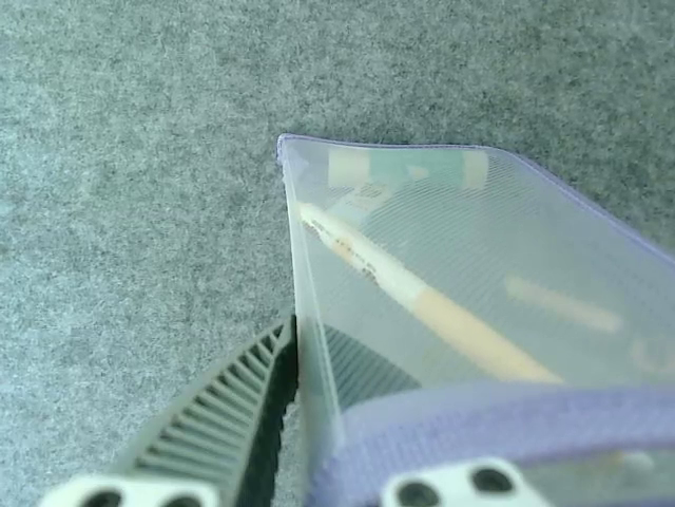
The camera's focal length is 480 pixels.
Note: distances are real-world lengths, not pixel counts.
Q: Say how far point (330, 36) is from point (153, 334). Reply in plain English.
A: 19.0 centimeters
Q: How far from the camera would you say point (153, 334) is? Reply in plain English.
A: That's 26.6 centimeters.
Q: Looking at this photo, what's the depth of point (29, 278)? Reply in plain English.
A: 26.1 centimeters from the camera.
Q: Depth estimate for point (213, 118), please. Reply in plain English.
A: Looks like 26.0 centimeters.
Q: Say the depth of point (322, 136). Reply in plain English.
A: Point (322, 136) sits about 26.3 centimeters away.
